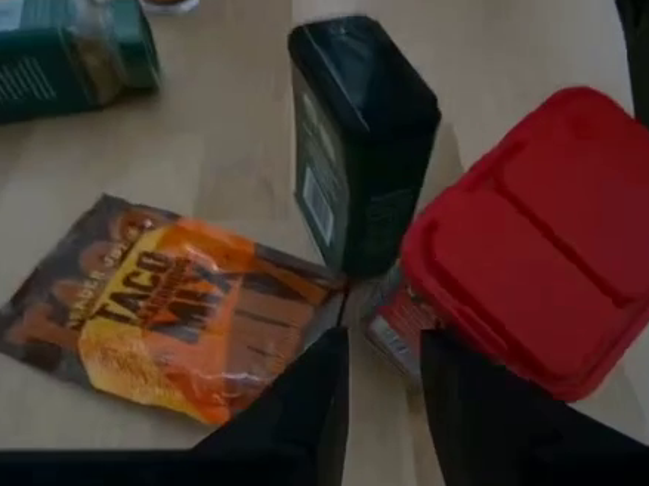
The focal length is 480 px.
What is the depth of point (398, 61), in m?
0.149
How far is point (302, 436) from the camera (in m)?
0.061
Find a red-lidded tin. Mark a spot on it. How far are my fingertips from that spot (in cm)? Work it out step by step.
Where the fingertips would meet: at (387, 352), depth ≈ 11.0 cm
Red-lidded tin: at (555, 247), depth ≈ 9.6 cm
Ahead = object depth − fingertip depth = 9.6 − 11.0 = -1.4 cm
Right of the fingertips ≈ 3.3 cm
Down from the fingertips ≈ -2.3 cm
Distance = √(ahead² + right² + down²) = √((-1.4)² + 3.3² + (-2.3)²) = 4.3 cm
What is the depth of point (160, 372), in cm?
15.8
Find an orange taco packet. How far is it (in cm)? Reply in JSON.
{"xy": [167, 313], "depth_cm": 17.2}
